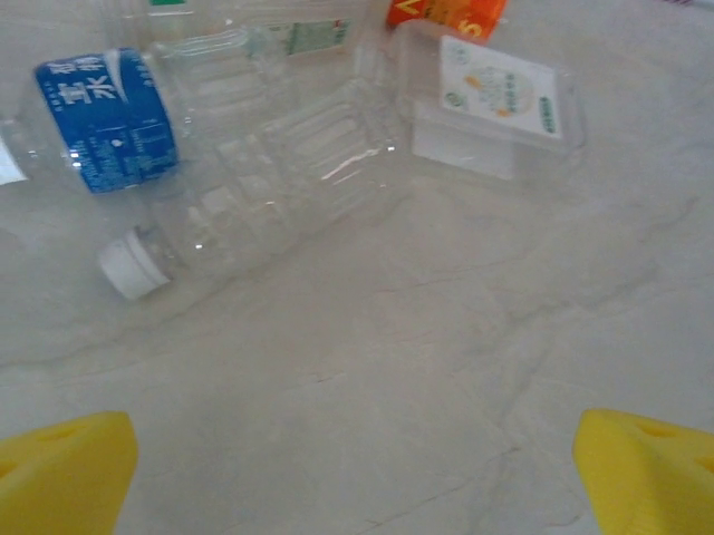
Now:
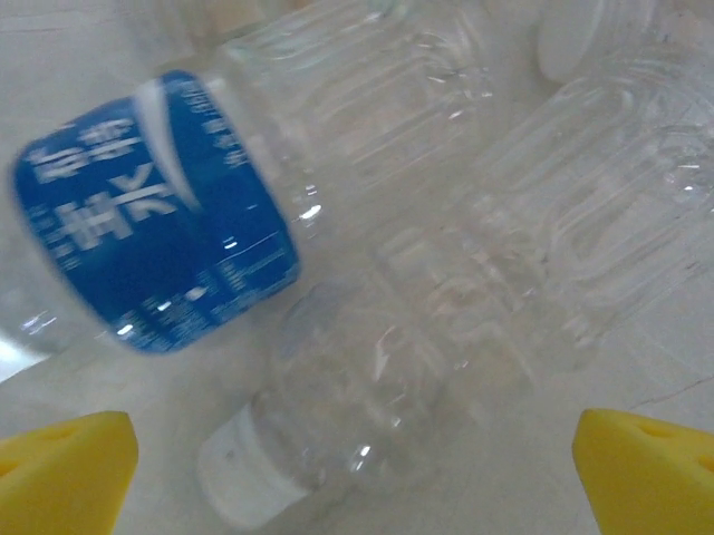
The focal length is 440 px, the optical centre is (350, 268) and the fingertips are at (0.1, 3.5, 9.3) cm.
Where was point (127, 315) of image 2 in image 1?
[78, 143]
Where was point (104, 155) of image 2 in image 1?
[85, 68]
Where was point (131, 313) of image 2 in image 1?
[80, 142]
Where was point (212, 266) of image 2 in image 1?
[128, 131]
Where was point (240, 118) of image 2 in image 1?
[155, 71]
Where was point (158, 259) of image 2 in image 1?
[101, 118]
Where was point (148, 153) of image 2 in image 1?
[107, 71]
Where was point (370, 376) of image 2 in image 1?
[204, 205]
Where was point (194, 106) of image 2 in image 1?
[132, 59]
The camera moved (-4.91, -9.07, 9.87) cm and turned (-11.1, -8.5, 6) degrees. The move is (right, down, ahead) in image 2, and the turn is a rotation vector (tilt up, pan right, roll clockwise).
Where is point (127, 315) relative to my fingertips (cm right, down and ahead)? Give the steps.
Match in image 1: (78, 143)
Lens distortion: small
With the camera's turn undone = (78, 143) rotated by (11.1, 8.5, -6) degrees = (131, 85)
Shift in y = 85 - 315 = -230 px
Pixels from centre = 85 - 268 = -183 px
Depth = (focal length · move down - pixels from centre · move ahead) / shift = (440 · (-9.07) - (-183) · 9.87) / (-230) = (-3990.8 - (-1806.21)) / (-230) = -2184.59 / (-230) = 9.5 cm
Right of the camera = (x - centre x) · depth / focal length = (127 - 350) · 9.5 / 440 = -4.8 cm
Down from the camera = (y - centre y) · depth / focal length = (315 - 268) · 9.5 / 440 = 1.0 cm
From the fingertips = (right, down, depth) - fingertips = (-4.8, 1.0, 9.5) - (0.1, 3.5, 9.3) = (-4.9, -2.5, 0.2) cm
Would closing now pinch that exact spot? no
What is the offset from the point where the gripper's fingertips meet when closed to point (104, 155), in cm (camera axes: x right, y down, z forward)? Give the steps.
Match in image 1: (85, 68)
Lens distortion: small
With the camera's turn undone = (85, 68) rotated by (11.1, 8.5, -6) degrees = (122, 4)
Shift in y = 4 - 155 = -151 px
Pixels from centre = 4 - 268 = -264 px
Depth = (focal length · move down - pixels from centre · move ahead) / shift = (440 · (-9.07) - (-264) · 9.87) / (-151) = (-3990.8 - (-2605.68)) / (-151) = -1385.12 / (-151) = 9.2 cm
Right of the camera = (x - centre x) · depth / focal length = (104 - 350) · 9.2 / 440 = -5.1 cm
Down from the camera = (y - centre y) · depth / focal length = (155 - 268) · 9.2 / 440 = -2.4 cm
From the fingertips = (right, down, depth) - fingertips = (-5.1, -2.4, 9.2) - (0.1, 3.5, 9.3) = (-5.2, -5.9, -0.1) cm
Would closing now pinch that exact spot? no
